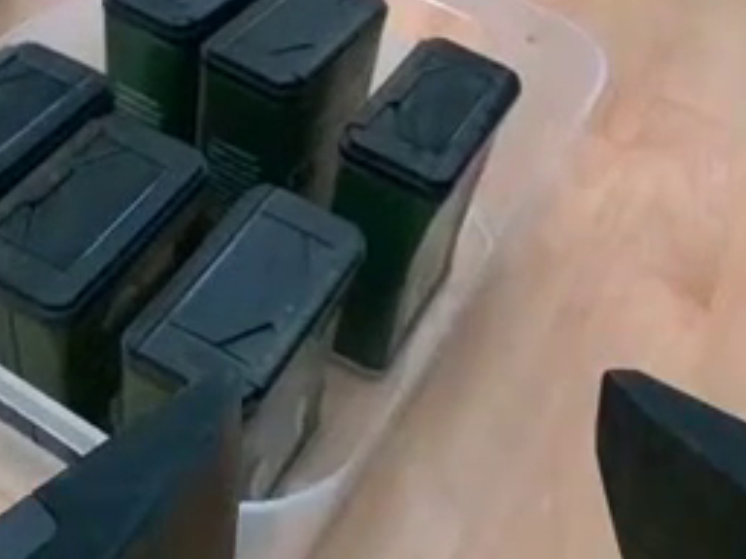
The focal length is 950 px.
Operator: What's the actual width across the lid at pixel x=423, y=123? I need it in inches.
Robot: 1.2 inches
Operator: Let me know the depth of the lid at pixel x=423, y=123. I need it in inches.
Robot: 9.4 inches
